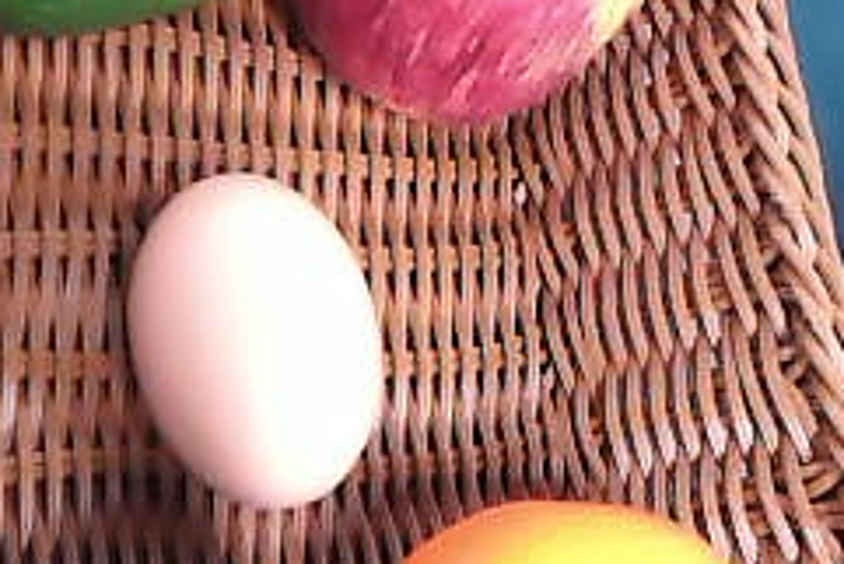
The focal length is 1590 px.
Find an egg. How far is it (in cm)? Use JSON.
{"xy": [253, 324], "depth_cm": 26.9}
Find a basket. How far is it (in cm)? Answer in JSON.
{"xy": [611, 296], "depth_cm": 32.8}
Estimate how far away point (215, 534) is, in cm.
29.3
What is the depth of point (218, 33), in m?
0.331
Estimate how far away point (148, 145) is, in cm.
31.7
